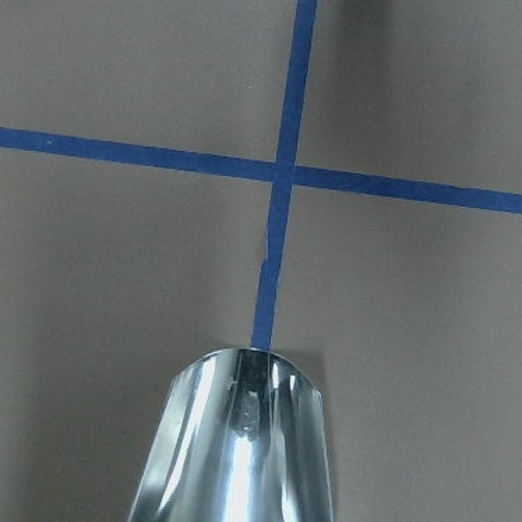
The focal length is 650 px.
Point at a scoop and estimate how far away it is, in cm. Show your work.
Position in the image: (233, 489)
Edge pixels: (150, 454), (325, 454)
Size in the image = 325 − 150 = 175 px
Physical size ≈ 8.4 cm
Depth = focal length × physical size ÷ size in the image = 650 × 8.4 ÷ 175 = 31.2 cm
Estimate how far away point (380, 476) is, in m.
0.327
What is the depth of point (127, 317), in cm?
32.4
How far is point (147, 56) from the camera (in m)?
0.328
